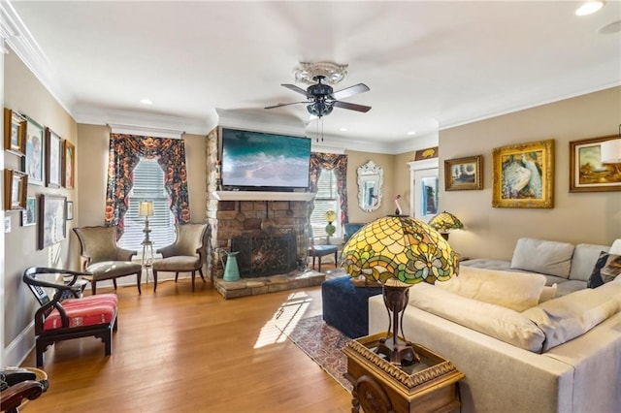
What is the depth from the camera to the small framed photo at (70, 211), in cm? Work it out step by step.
Edges: (70, 200), (69, 220)
True size parallel to the image plane ≈ 27.9 cm
Size in the image = √((70 − 69)² + (220 − 200)²) = 20 px
Focal length ≈ 310 px
Depth = focal length × true size ÷ size in the image = 310 × 27.9 ÷ 20 = 432.4 cm
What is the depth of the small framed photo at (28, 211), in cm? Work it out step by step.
Edges: (29, 196), (28, 226)
True size parallel to the image plane ≈ 27.1 cm
Size in the image = √((29 − 28)² + (226 − 196)²) = 30 px
Depth = focal length × true size ÷ size in the image = 310 × 27.1 ÷ 30 = 280.0 cm
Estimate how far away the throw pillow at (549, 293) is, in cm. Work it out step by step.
Edges: (556, 283), (539, 303)
True size parallel to the image plane ≈ 14.4 cm
Size in the image = √((556 − 539)² + (303 − 283)²) = 26 px
Depth = focal length × true size ÷ size in the image = 310 × 14.4 ÷ 26 = 171.7 cm
